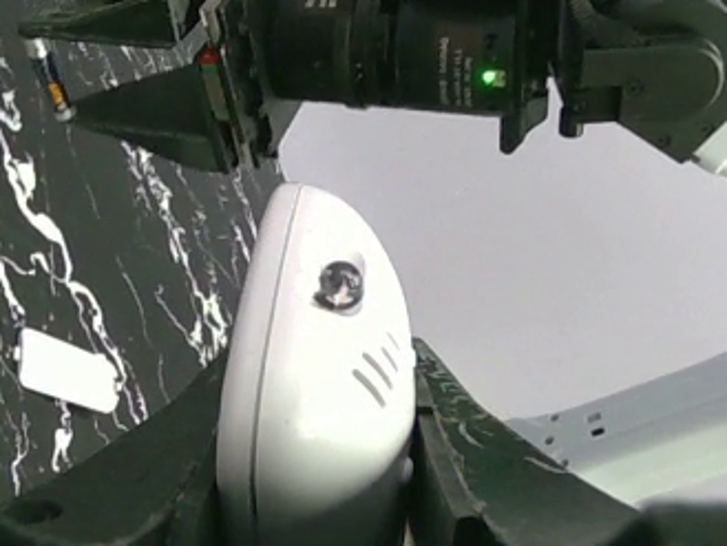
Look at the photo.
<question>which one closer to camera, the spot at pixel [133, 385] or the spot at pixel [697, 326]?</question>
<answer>spot at pixel [133, 385]</answer>
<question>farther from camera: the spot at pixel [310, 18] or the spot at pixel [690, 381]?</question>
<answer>spot at pixel [690, 381]</answer>
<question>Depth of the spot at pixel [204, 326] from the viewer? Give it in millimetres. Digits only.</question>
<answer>548</answer>
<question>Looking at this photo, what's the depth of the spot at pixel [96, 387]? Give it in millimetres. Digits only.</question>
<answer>414</answer>
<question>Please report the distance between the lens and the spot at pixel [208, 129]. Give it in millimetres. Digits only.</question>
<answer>363</answer>
